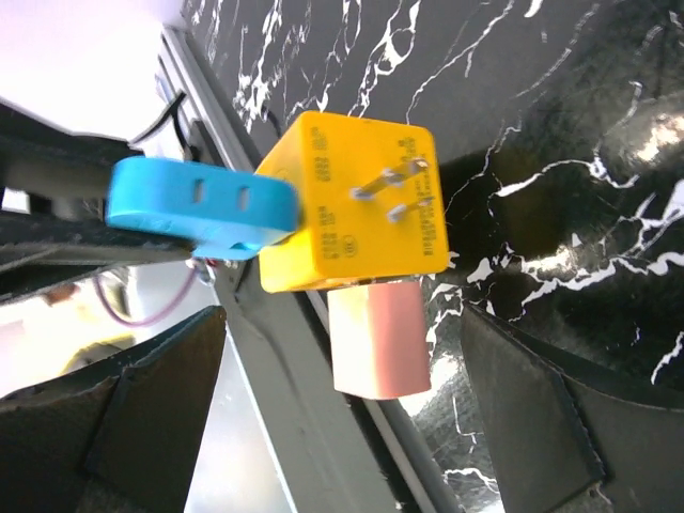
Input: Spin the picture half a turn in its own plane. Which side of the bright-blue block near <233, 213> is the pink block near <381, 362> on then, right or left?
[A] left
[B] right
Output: [A] left
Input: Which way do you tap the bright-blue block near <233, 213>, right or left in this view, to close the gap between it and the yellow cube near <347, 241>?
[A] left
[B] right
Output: [B] right
